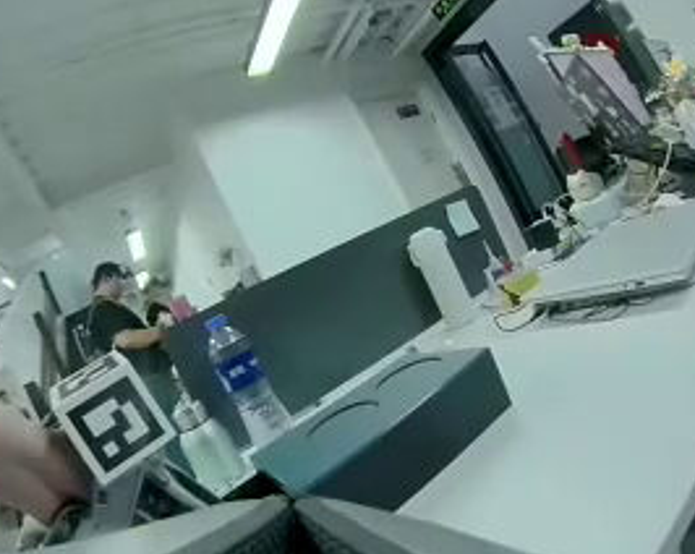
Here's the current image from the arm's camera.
Ranking the spot at x=262, y=228 and the spot at x=414, y=552 by distance from the camera, which comes out farther?

the spot at x=262, y=228

How much extra depth does the spot at x=249, y=1 have over the spot at x=197, y=469, in millimeters?

1792 millimeters

Which is at less depth: the spot at x=280, y=207 or the spot at x=646, y=497?

the spot at x=646, y=497

What's the z-distance of the spot at x=463, y=547 from the camera, in millimeters?

75 millimeters

Estimate, in the real 3D scene, the distance from the spot at x=646, y=497 to the spot at x=414, y=552. Give it in millimeters.

227 millimeters

